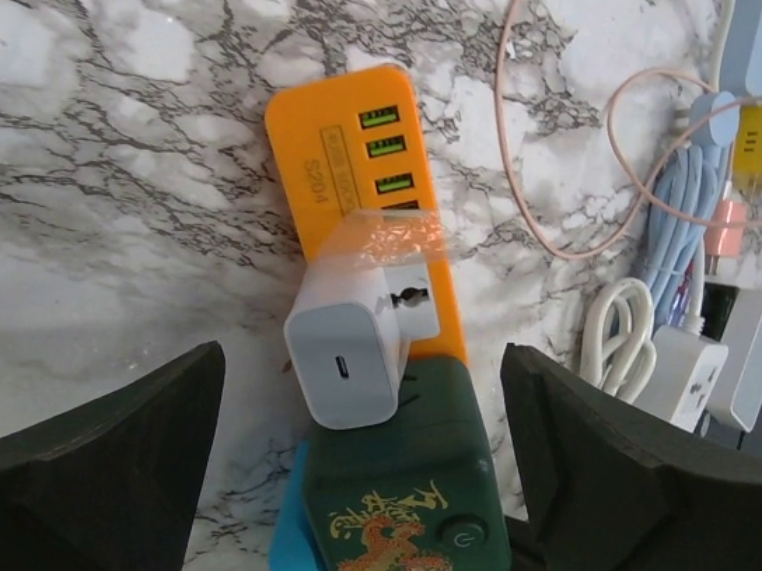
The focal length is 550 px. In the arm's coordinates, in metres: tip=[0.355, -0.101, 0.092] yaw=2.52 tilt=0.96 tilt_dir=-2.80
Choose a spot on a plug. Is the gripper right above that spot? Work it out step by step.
Plug: at (677, 392)
Where the gripper would land: (345, 350)
Error right in the picture ≈ 0.259 m
Error up in the picture ≈ -0.074 m
Picture right, in the arm's axes = (cos(yaw), sin(yaw)) = (cos(2.52), sin(2.52)) = (-0.813, 0.582)
Picture up, in the arm's axes = (-sin(yaw), cos(yaw)) = (-0.582, -0.813)
Move = error right × picture right + error up × picture up = 0.259 × (-0.813, 0.582) + (-0.074) × (-0.582, -0.813) = (-0.167, 0.211) m
New position = tip + move = (0.355, -0.101) + (-0.167, 0.211) = (0.188, 0.110) m
Distance to move = √((-0.167)² + 0.211²) = 0.269 m
Lined up (within 0.02 m)? 0.269 ≥ 0.02, so no
